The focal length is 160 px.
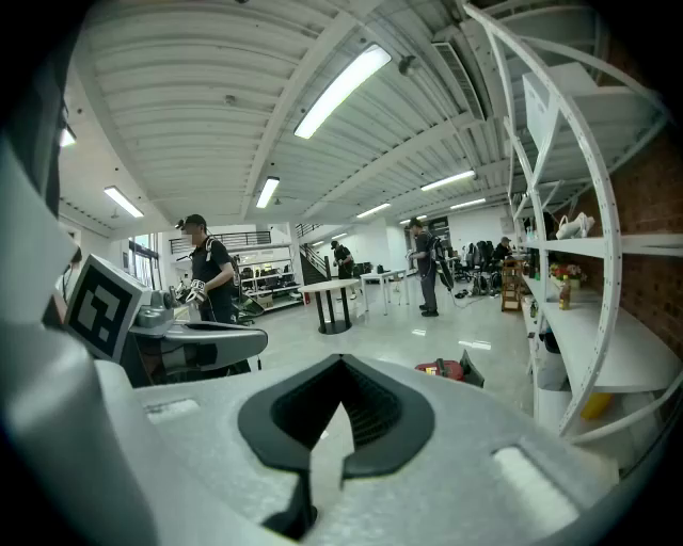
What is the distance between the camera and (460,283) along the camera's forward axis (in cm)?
416.0

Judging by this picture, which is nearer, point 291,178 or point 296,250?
point 291,178

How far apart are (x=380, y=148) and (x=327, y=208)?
265.9cm

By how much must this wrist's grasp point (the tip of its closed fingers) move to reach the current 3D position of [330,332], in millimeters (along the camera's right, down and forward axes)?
(-176, 808, 2272)

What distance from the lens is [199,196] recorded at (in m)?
2.417

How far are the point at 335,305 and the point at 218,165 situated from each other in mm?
3646

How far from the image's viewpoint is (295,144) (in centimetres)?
191.6

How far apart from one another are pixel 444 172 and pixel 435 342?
3710mm

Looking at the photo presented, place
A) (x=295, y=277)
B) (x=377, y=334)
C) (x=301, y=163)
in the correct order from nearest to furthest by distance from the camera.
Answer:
(x=377, y=334) → (x=301, y=163) → (x=295, y=277)

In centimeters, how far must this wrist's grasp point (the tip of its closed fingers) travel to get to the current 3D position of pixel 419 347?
188.8

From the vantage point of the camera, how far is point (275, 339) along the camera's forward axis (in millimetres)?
2318

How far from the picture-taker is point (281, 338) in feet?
7.737

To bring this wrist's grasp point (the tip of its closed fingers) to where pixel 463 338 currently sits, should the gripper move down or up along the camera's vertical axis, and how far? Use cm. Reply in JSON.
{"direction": "down", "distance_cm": 67.1}

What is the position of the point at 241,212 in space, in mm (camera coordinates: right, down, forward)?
(-2522, -1583, 3523)

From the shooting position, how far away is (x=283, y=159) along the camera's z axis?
7.158 ft

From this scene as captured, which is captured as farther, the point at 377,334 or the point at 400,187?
the point at 400,187

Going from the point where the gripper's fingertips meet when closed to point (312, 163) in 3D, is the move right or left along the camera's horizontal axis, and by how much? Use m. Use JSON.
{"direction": "left", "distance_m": 0.517}

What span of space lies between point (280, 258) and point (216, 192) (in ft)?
7.531

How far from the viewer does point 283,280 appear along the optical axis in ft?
14.680

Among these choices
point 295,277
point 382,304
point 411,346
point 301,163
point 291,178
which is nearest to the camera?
point 411,346

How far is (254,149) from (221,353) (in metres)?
2.769

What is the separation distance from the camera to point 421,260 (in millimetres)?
2305

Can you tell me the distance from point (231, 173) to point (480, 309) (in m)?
4.704

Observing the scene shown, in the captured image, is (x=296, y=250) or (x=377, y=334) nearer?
(x=377, y=334)

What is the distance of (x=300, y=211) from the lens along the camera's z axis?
178.56 inches

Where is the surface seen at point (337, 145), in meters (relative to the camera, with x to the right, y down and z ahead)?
(-0.070, -2.009, 2.094)

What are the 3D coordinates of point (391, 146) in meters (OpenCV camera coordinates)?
(0.807, -2.141, 2.197)
